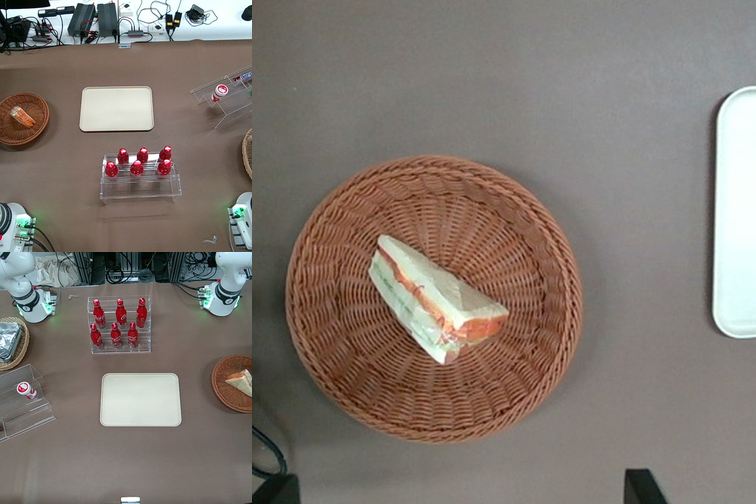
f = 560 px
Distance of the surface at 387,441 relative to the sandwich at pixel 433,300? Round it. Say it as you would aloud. twenty-four centimetres
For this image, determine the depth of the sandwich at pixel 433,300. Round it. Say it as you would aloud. fifty centimetres
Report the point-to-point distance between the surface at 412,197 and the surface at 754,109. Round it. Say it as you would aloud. thirty-six centimetres
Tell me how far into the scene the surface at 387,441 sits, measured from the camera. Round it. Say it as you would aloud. sixty-four centimetres
